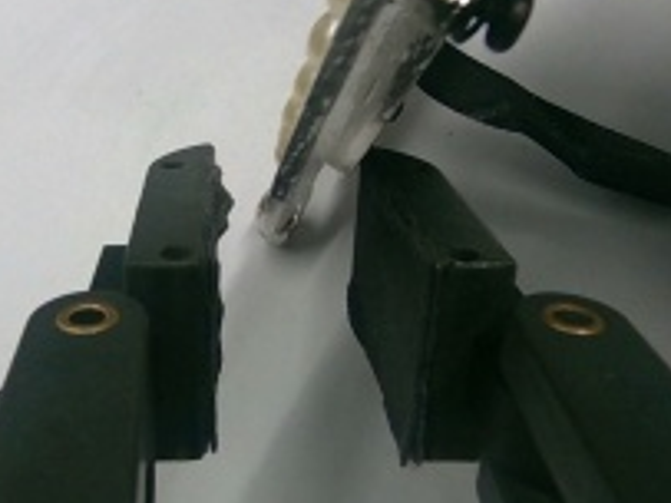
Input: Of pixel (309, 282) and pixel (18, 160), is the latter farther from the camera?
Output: yes
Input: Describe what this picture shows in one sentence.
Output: Two black gripper fingers reach over a pale surface towards a partly clear object with a row of cream, bead-like bumps, with a black strip lying to the right.
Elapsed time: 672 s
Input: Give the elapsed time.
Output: 672 s
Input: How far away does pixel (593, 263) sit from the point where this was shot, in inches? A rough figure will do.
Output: Looks like 6 in.
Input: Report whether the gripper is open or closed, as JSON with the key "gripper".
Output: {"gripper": "open"}
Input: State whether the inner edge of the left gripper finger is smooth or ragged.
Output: Ragged
